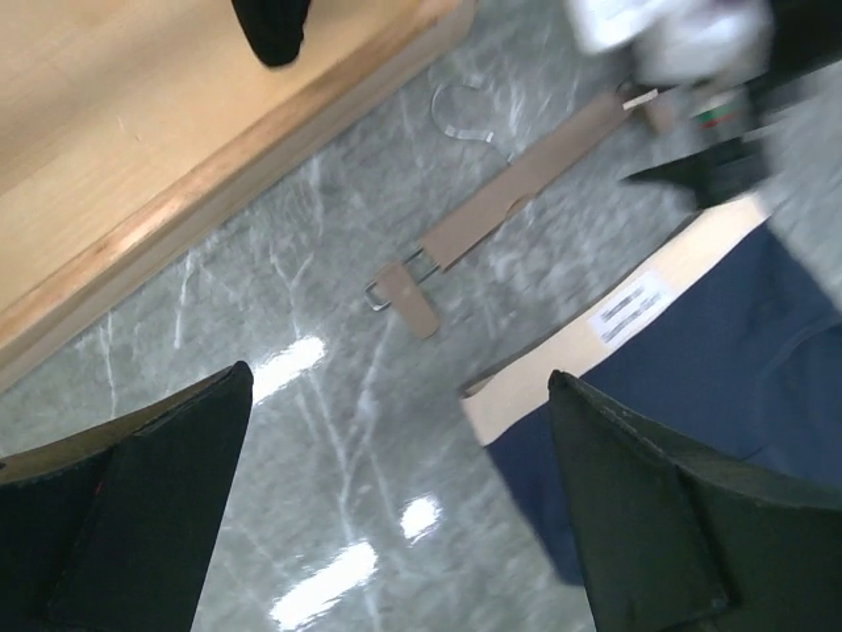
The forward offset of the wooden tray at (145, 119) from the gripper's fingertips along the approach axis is 24.2 centimeters.
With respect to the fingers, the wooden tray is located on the left.
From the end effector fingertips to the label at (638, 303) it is 27.7 centimeters.
